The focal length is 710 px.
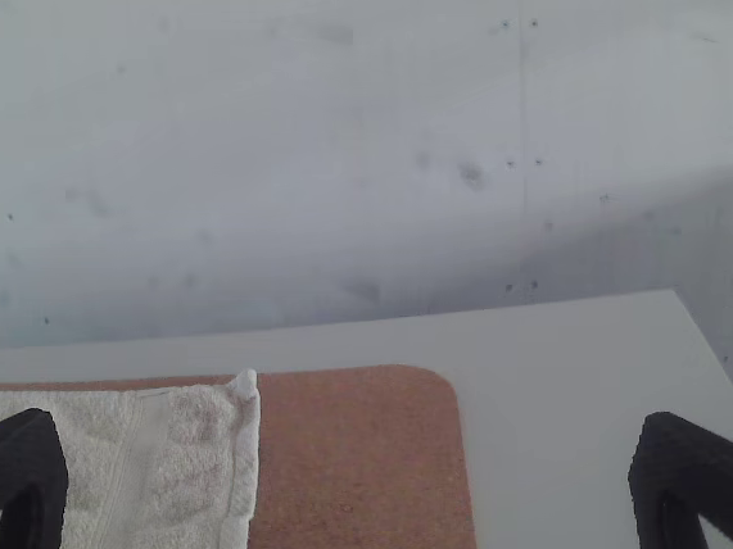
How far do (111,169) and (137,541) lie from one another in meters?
0.508

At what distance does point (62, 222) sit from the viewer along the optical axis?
0.766 m

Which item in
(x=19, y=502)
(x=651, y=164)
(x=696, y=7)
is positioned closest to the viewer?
(x=19, y=502)

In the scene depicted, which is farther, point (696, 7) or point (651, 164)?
point (651, 164)

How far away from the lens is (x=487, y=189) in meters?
0.763

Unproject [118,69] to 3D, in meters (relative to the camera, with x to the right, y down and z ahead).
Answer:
(-0.260, -0.216, 0.674)

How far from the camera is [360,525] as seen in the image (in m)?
0.348

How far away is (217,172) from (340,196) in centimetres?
13.6

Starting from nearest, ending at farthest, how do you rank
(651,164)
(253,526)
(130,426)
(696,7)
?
1. (253,526)
2. (130,426)
3. (696,7)
4. (651,164)

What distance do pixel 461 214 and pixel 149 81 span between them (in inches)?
14.57

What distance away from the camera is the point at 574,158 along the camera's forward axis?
74.4 centimetres

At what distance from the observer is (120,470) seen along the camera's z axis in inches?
14.68

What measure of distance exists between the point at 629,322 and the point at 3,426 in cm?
48.8

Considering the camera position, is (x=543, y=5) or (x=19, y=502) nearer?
(x=19, y=502)

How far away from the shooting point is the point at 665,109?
2.336 feet

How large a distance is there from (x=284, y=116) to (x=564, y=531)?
515mm

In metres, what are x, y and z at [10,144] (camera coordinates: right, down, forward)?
(-0.409, -0.151, 0.707)

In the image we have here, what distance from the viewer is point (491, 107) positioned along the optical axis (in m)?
0.713

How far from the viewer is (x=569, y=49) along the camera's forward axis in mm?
678

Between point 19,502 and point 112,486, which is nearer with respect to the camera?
point 19,502

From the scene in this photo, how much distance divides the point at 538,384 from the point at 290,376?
0.549 ft

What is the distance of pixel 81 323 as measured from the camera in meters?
0.842

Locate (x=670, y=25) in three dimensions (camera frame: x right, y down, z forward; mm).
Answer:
(332, -273, 658)
